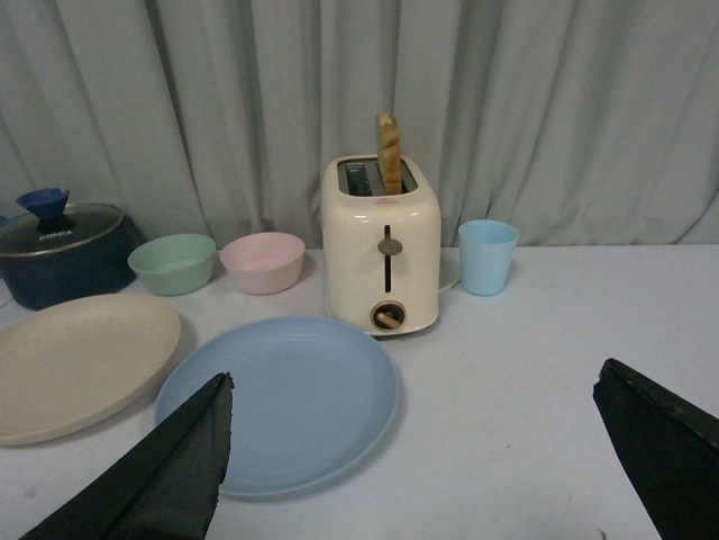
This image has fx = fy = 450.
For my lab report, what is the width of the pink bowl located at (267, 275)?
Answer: about 11 centimeters
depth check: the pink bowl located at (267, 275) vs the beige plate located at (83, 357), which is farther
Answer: the pink bowl
